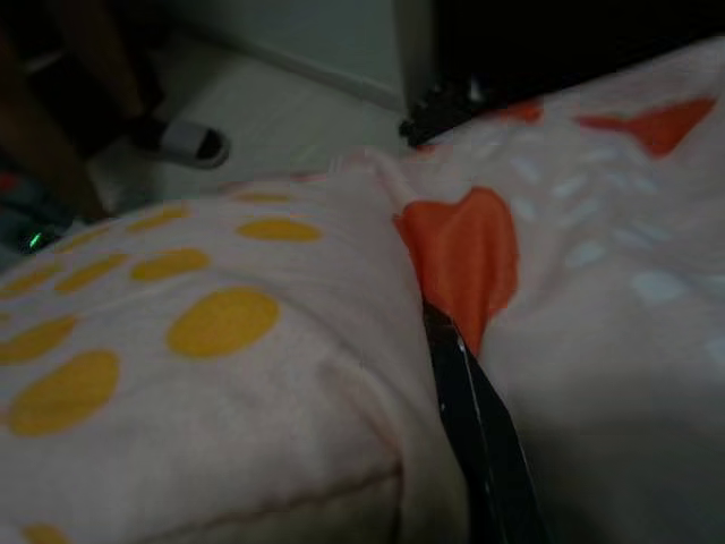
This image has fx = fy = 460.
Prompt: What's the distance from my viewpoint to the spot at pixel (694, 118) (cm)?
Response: about 14.2 centimetres

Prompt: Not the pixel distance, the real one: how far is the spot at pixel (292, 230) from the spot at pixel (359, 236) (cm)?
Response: about 1.5 centimetres

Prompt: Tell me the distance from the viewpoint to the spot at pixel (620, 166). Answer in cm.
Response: about 12.3 centimetres

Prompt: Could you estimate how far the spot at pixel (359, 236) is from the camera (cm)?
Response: about 8.7 centimetres

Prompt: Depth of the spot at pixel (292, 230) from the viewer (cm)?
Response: about 7.7 centimetres

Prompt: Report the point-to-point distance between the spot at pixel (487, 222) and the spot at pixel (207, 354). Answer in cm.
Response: about 7.1 centimetres

